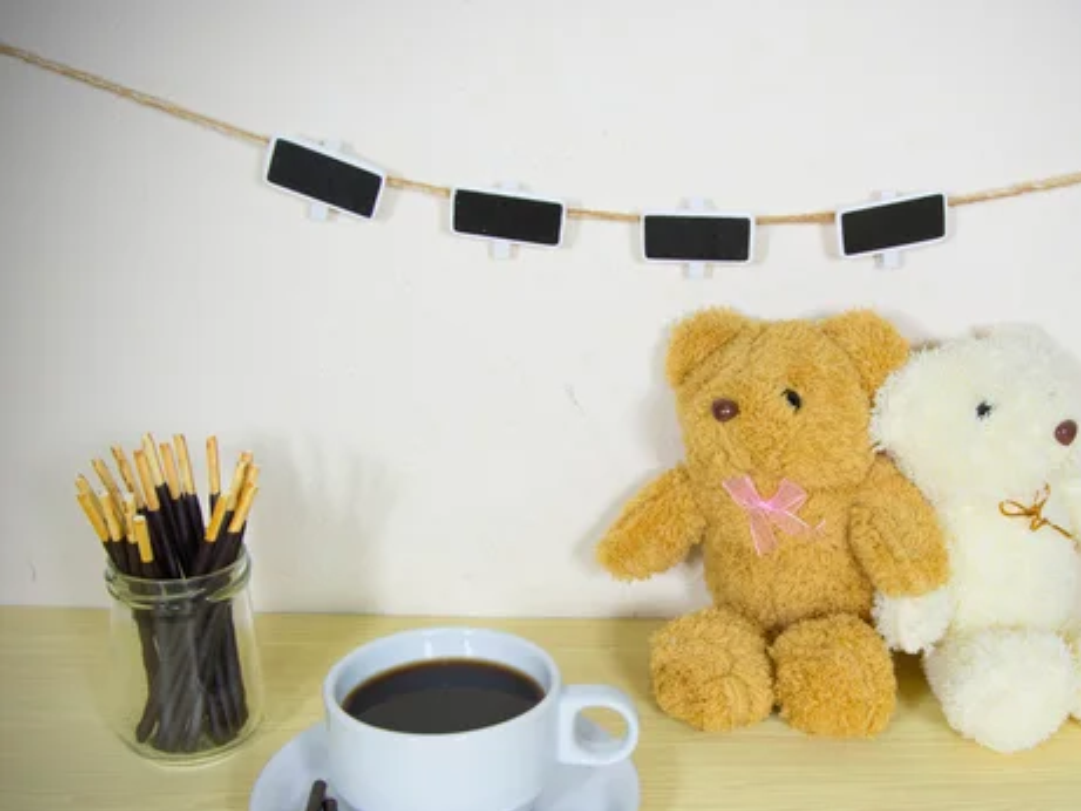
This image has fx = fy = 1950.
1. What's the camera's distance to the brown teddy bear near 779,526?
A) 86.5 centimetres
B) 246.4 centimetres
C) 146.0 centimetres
A) 86.5 centimetres
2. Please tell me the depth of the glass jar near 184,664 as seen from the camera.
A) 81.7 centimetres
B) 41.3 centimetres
A) 81.7 centimetres
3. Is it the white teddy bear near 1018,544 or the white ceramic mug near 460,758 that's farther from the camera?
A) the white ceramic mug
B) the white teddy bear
B) the white teddy bear
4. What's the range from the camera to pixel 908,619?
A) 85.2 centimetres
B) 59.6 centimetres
A) 85.2 centimetres
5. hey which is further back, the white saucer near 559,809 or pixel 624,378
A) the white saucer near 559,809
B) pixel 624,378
B) pixel 624,378
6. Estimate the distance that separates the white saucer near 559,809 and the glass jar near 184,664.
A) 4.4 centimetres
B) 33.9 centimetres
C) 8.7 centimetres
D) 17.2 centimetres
D) 17.2 centimetres
